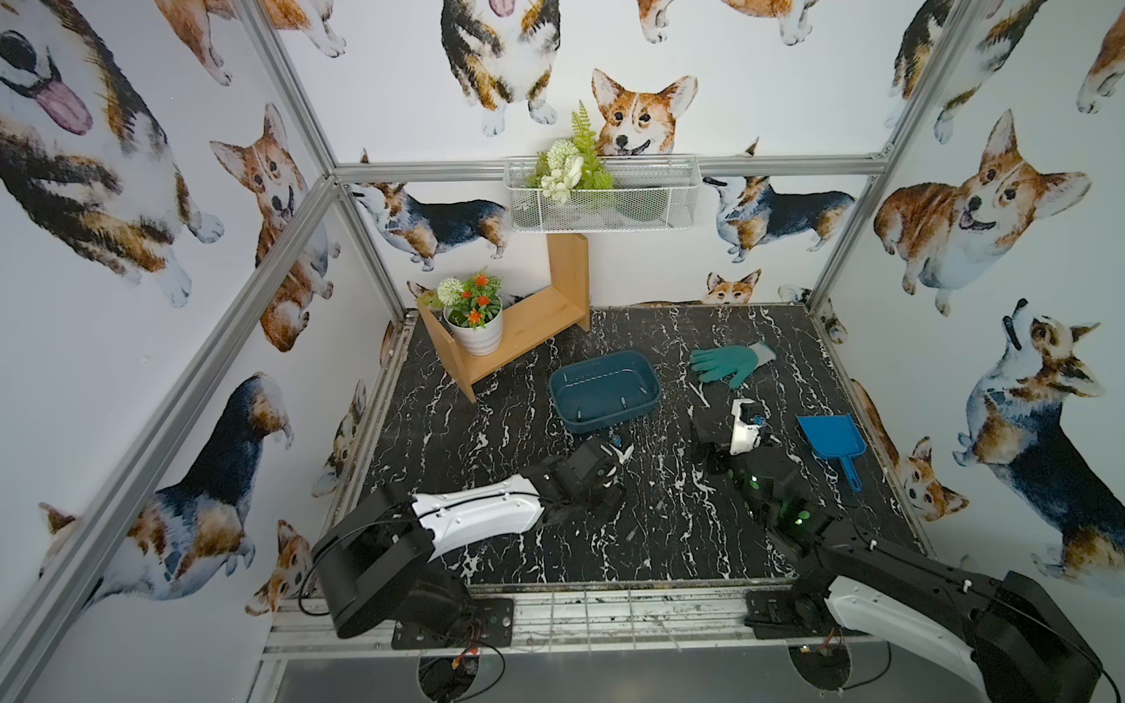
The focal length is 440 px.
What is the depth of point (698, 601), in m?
0.782
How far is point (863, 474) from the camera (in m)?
0.922
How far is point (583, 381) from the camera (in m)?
1.085
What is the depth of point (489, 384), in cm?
108.6
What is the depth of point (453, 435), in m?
0.997
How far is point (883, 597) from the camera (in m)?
0.587
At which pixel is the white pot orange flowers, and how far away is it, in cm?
(473, 312), 94.3 cm
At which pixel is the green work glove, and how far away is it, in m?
(740, 362), 1.104 m
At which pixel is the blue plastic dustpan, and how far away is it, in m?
(837, 435), 0.974 m
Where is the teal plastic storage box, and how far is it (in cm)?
(587, 392), 107.6 cm
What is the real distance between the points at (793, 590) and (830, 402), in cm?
49.7
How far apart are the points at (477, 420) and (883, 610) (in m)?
0.806
